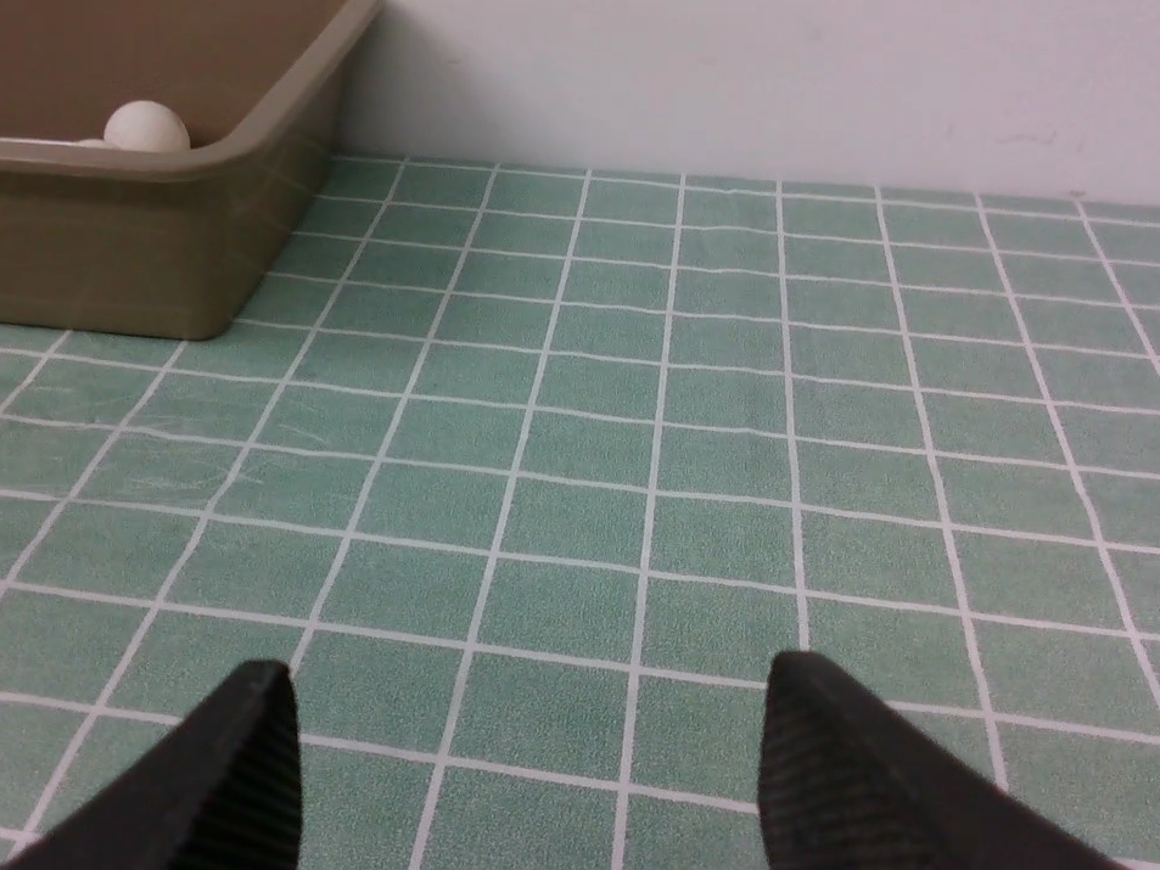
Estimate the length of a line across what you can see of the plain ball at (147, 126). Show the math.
Actual size ≈ 3.6 cm
Edge pixels: (106, 124), (185, 128)
Size in pixels = √((185 − 106)² + (128 − 124)²) = 79 px
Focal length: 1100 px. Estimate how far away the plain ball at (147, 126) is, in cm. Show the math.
Depth = focal length × actual size / size in pixels = 1100 × 3.6 / 79 = 50.1 cm
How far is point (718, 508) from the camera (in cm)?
37.1
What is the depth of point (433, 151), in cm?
59.1
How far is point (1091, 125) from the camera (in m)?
0.535
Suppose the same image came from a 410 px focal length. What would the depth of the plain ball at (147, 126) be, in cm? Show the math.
Depth = focal length × actual size / size in pixels = 410 × 3.6 / 79 = 18.7 cm
